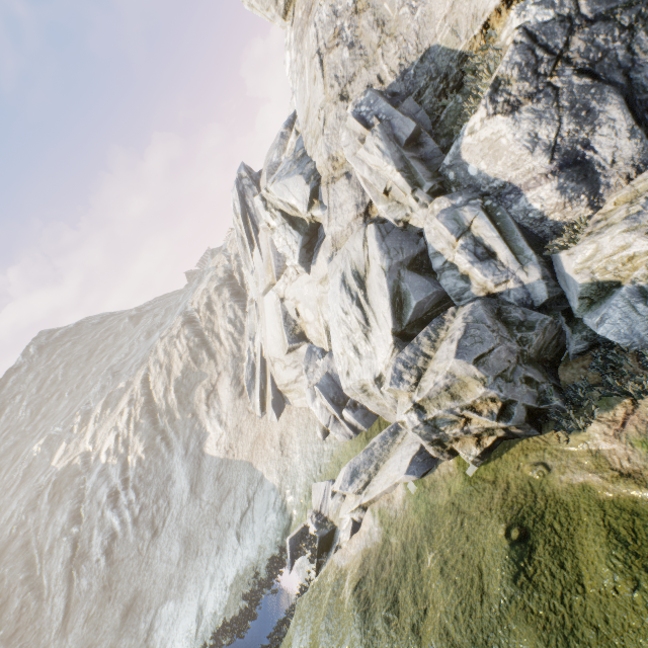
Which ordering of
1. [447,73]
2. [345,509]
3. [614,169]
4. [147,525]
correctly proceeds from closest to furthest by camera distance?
[614,169] < [447,73] < [345,509] < [147,525]

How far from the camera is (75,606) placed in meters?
23.5

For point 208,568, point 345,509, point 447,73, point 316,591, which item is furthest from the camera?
point 208,568

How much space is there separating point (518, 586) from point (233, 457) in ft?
66.9

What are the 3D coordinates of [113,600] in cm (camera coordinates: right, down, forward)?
(-1420, 1872, 2191)

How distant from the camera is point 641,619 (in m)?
3.78

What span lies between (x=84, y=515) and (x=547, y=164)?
4093cm

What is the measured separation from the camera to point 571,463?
5.68m

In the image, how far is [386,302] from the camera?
9.67 metres

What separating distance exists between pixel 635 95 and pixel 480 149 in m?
2.79

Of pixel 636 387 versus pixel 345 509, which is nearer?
pixel 636 387

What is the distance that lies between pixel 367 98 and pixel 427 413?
9100 millimetres

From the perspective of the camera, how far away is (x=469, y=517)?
261 inches

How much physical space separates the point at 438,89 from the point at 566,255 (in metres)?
6.03

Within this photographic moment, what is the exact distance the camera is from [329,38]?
12.0 m

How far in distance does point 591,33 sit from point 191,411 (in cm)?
3255

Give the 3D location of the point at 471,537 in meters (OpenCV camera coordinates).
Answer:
(2.86, 4.14, 6.29)

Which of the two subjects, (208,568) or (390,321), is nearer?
(390,321)

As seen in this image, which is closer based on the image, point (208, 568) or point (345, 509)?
point (345, 509)

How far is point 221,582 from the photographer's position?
1622 centimetres

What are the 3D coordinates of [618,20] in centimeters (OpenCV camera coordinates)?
(568, -586, 626)

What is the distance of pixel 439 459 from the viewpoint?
8.59 metres

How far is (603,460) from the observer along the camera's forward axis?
527 centimetres
